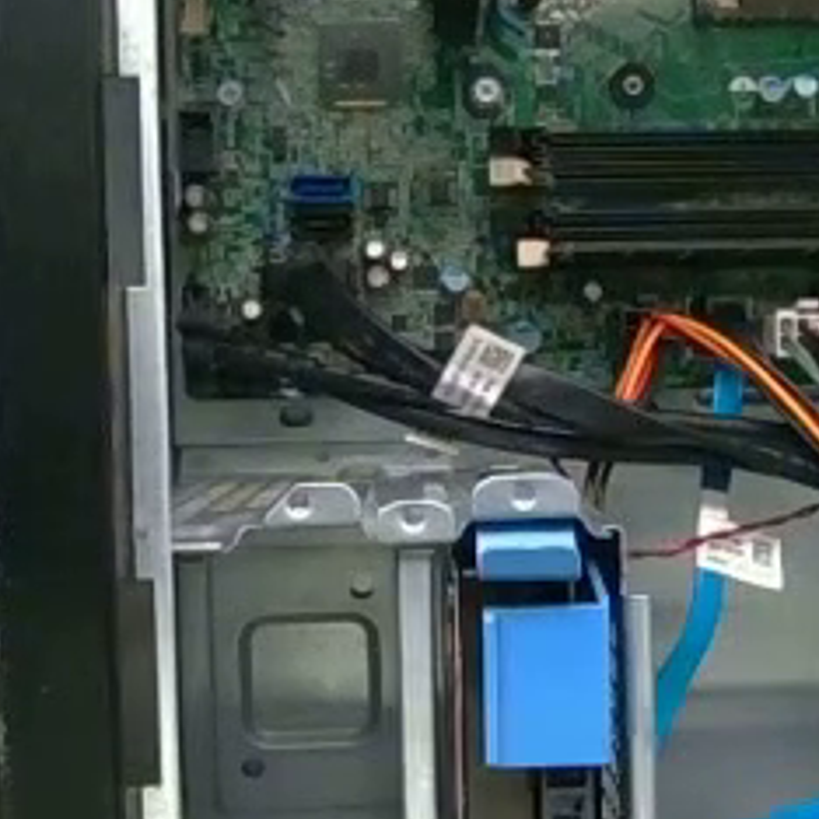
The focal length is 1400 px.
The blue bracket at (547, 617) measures 2.1 cm across.
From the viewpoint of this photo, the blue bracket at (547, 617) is 22.5 cm away.
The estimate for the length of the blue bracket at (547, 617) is 4.0 cm.
